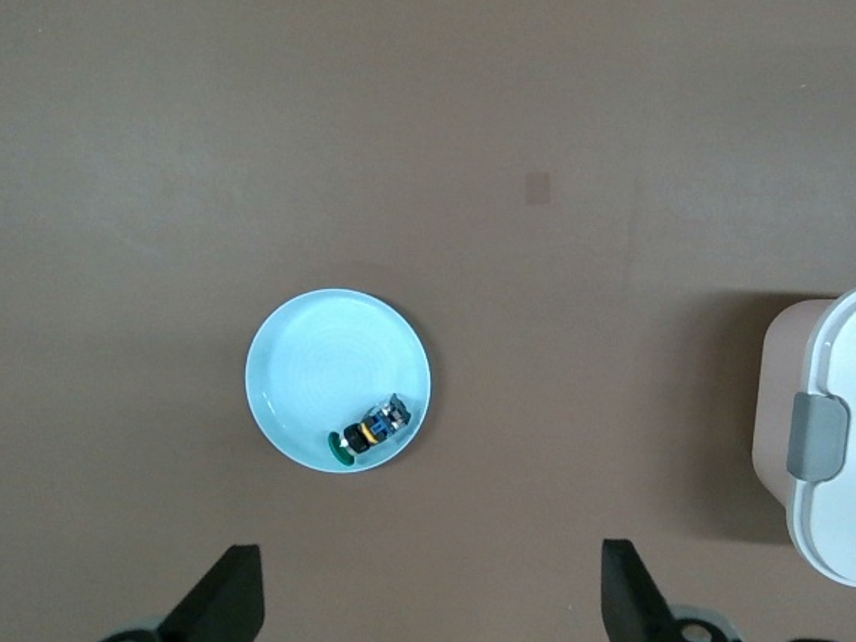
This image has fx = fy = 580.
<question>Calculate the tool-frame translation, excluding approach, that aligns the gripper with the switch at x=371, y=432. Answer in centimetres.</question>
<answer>8.6 centimetres to the left; 6.2 centimetres down.</answer>
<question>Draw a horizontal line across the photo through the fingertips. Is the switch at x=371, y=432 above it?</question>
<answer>Yes.</answer>
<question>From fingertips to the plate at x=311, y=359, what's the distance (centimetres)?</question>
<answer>44.4 centimetres.</answer>
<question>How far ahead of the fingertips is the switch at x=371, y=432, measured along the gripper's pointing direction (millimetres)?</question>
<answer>377 millimetres.</answer>
